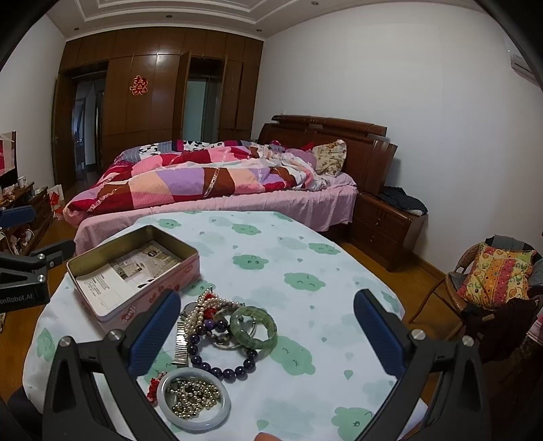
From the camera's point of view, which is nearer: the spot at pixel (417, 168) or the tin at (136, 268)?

Looks like the tin at (136, 268).

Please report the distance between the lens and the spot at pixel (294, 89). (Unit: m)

Depth: 2.46 m.

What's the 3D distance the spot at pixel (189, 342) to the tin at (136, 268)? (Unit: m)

My estimate is 0.19 m.

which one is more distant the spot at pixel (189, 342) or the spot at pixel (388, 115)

Probably the spot at pixel (388, 115).

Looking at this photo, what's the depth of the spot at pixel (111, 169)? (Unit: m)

Around 1.20 m.

